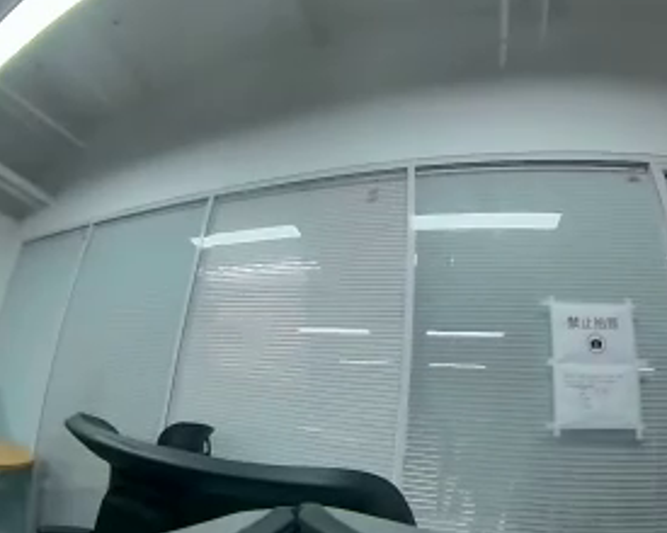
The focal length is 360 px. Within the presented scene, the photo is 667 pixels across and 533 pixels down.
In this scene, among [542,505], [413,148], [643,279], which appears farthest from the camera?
[413,148]

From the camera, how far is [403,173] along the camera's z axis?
1.629 m

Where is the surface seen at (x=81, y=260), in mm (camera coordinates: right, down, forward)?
(-1570, -93, 2042)

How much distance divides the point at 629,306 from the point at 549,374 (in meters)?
0.398

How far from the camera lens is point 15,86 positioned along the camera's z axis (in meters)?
2.237

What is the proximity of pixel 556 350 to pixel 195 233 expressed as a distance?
5.461 feet

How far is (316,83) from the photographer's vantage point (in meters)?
2.066

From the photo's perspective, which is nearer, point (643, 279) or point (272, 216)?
point (643, 279)

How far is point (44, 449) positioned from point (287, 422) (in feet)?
4.853

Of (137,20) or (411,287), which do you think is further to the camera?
(137,20)

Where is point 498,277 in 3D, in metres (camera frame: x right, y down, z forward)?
(0.603, 0.026, 1.311)

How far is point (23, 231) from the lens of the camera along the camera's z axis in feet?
8.164

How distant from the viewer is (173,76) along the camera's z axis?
2379 mm

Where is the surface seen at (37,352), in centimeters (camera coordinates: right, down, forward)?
(-182.7, 46.0, 183.4)

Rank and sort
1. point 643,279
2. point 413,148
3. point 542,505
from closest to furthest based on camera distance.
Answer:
point 542,505 → point 643,279 → point 413,148

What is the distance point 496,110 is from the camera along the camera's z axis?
5.399 feet

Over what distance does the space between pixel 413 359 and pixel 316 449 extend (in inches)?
18.67

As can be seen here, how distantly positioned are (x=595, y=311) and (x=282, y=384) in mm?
1174

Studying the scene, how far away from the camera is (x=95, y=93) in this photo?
2.429m

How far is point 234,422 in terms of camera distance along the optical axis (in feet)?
4.300

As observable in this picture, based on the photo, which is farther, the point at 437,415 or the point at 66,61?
the point at 66,61

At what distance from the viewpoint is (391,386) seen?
123.8 centimetres

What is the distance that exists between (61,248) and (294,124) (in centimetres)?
174.9
